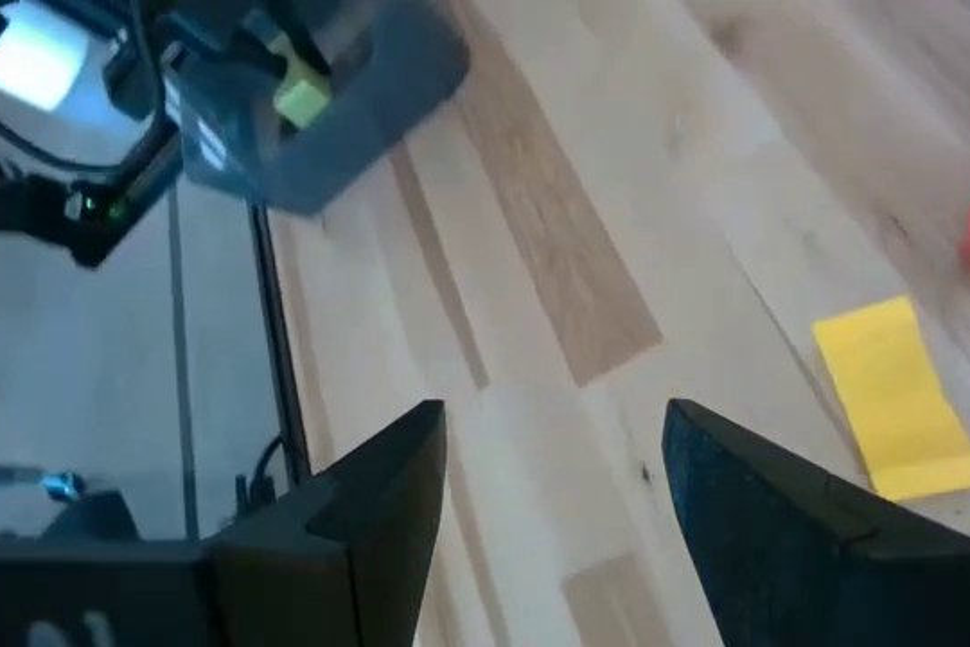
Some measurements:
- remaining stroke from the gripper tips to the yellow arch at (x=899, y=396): 7.5 cm
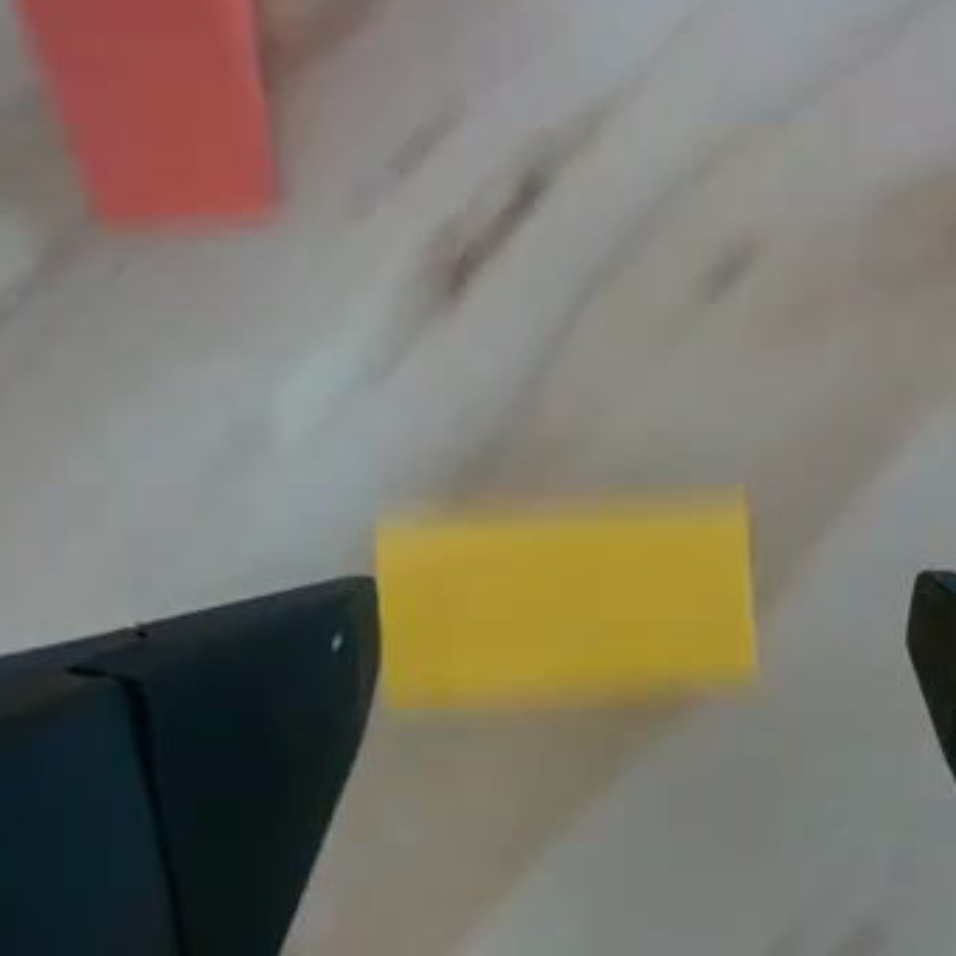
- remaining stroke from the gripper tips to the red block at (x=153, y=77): 5.5 cm
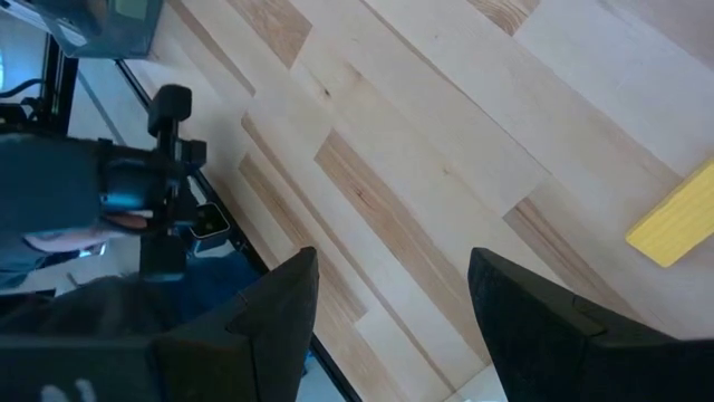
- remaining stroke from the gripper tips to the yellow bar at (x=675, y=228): 7.7 cm
